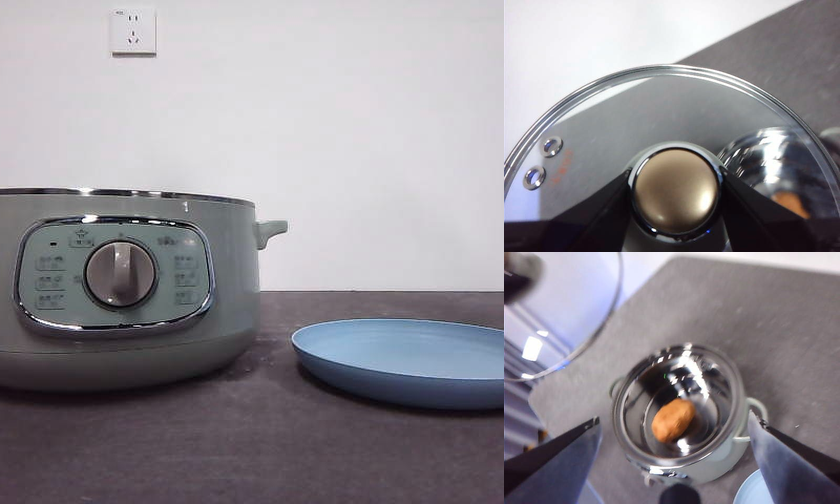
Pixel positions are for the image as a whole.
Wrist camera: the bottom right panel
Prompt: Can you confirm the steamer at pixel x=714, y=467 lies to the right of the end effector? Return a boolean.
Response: True

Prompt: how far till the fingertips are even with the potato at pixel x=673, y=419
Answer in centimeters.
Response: 24.7 cm.

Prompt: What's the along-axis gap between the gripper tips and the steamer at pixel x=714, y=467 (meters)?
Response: 0.182 m.

